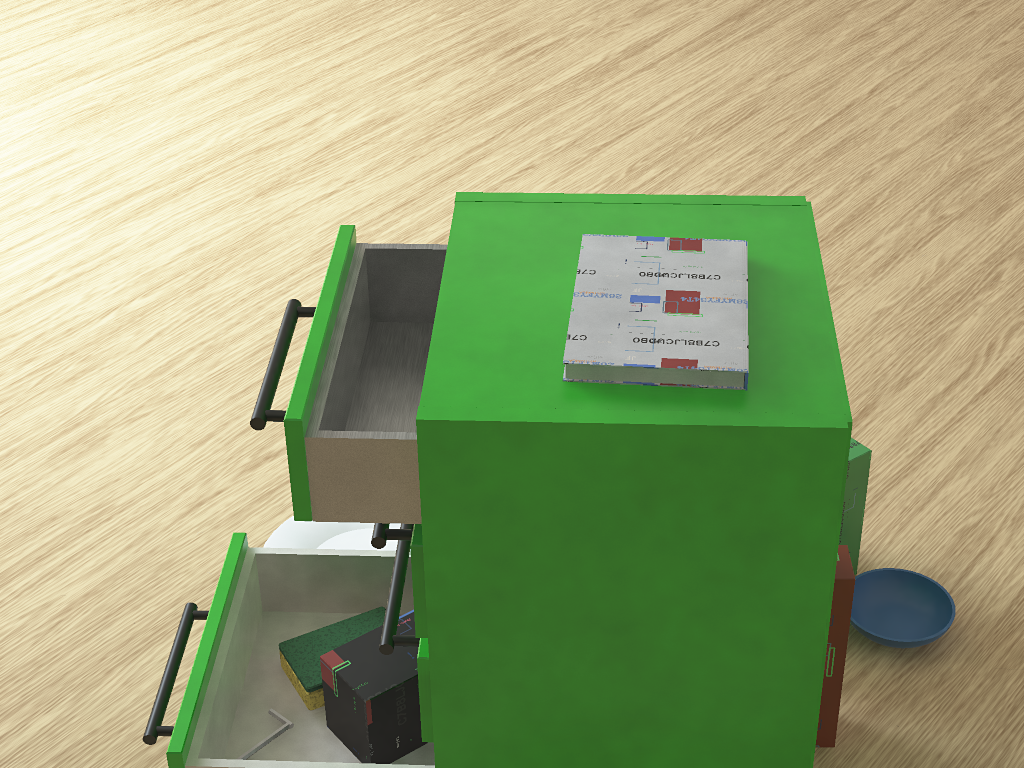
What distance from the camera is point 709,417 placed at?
107.3cm

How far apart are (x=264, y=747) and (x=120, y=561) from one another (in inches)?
17.74

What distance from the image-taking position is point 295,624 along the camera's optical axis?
1521 millimetres

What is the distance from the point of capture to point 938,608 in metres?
1.69

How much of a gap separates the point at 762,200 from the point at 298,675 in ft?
1.77

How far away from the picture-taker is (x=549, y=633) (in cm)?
116.7

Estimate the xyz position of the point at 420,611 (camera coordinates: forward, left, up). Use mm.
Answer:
(1192, 63, -157)

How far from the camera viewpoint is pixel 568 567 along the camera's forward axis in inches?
44.67

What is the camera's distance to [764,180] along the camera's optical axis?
2.48 m

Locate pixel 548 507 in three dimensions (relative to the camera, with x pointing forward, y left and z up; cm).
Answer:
(110.8, -2.3, -7.9)

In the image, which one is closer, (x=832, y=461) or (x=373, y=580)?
(x=832, y=461)

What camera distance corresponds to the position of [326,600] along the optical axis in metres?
1.52

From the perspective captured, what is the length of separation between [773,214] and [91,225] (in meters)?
1.35

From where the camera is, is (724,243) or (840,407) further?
(724,243)

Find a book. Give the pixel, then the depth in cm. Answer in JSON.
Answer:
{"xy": [659, 313], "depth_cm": 115.1}

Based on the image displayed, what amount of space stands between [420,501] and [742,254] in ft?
0.97

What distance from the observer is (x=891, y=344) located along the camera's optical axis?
6.919 feet

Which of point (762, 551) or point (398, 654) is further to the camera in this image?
point (398, 654)

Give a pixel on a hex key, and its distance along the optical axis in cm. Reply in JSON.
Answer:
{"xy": [270, 736], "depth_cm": 140.1}
